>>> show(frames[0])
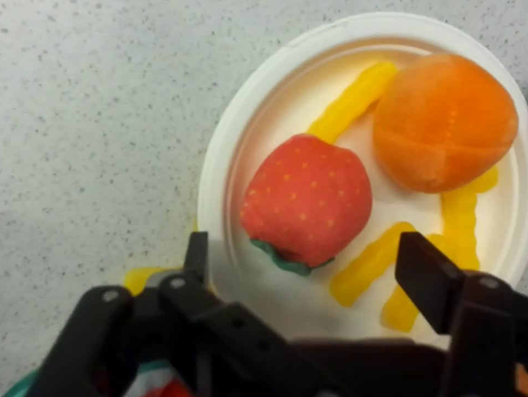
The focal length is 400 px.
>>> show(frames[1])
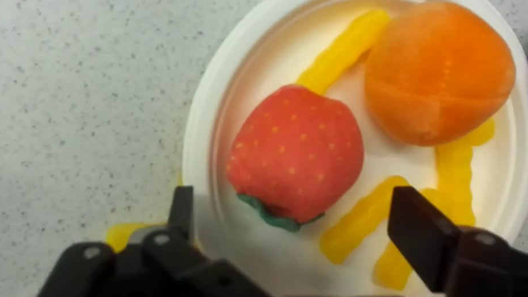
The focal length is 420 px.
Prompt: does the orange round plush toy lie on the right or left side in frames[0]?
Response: Right.

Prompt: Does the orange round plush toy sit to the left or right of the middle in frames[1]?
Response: Right.

